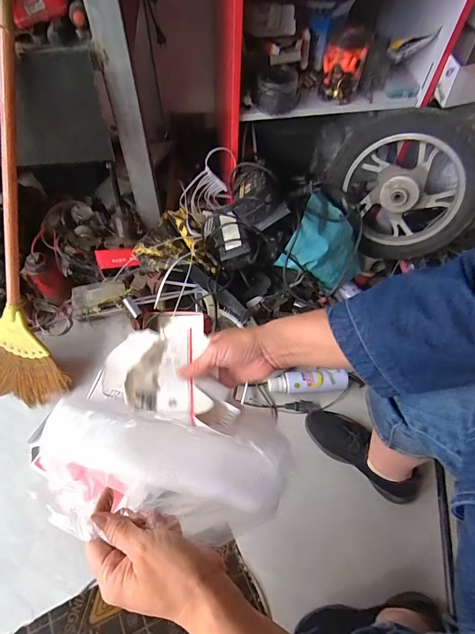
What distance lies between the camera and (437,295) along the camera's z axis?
0.365 m

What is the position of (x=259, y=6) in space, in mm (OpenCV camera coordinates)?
(41, -644, 794)

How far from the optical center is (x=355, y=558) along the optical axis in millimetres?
737

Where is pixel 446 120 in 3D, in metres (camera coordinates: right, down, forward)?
(0.456, -0.431, 0.864)

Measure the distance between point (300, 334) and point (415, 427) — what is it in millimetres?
185

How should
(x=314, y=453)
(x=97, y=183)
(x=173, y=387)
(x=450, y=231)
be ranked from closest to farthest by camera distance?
1. (x=173, y=387)
2. (x=314, y=453)
3. (x=450, y=231)
4. (x=97, y=183)

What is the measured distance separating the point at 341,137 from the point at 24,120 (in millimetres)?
750

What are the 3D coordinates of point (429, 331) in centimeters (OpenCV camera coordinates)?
(18.2, 1.5, 36.6)

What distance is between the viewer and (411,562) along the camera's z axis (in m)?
0.728

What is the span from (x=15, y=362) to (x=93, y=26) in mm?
712

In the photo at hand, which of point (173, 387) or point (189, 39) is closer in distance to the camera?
point (173, 387)

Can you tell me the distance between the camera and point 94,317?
977 mm

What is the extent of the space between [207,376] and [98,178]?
3.352 ft

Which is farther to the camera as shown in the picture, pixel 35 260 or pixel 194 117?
pixel 194 117

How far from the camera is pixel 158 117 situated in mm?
1196

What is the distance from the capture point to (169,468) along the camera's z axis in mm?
361

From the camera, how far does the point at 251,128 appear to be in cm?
87.8

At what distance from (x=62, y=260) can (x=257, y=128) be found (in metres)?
0.636

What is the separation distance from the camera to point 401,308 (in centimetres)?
37.7

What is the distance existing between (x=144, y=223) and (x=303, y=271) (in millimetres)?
460

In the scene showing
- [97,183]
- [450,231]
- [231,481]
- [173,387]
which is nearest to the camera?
[231,481]

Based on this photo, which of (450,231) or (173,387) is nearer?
(173,387)

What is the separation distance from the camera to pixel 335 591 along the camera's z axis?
2.292 feet
